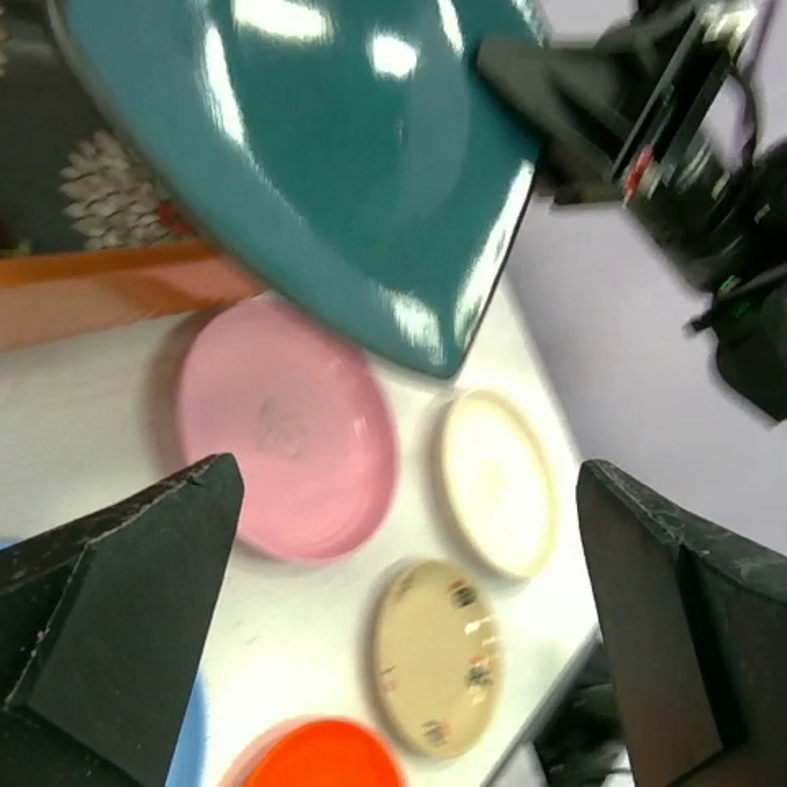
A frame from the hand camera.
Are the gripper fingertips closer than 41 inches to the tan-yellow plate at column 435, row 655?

Yes

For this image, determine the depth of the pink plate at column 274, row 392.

19.4 inches.

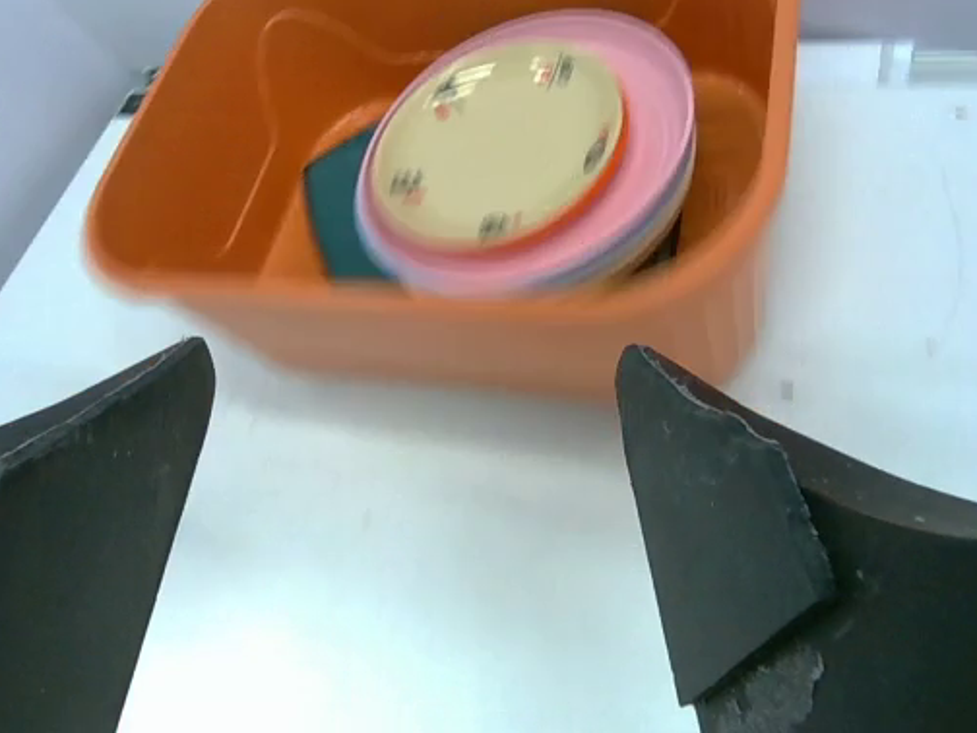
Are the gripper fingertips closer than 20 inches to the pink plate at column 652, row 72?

Yes

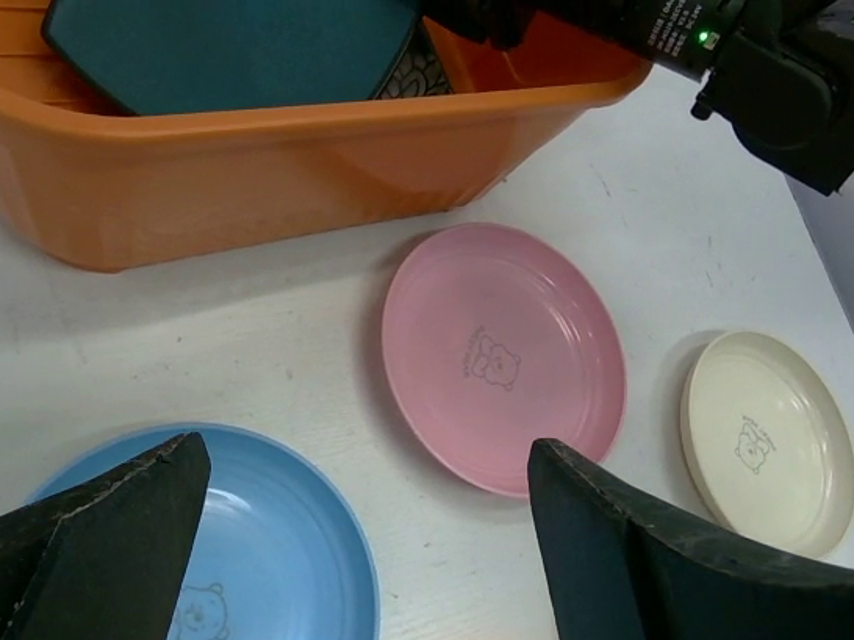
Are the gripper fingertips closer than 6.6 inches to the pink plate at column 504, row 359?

No

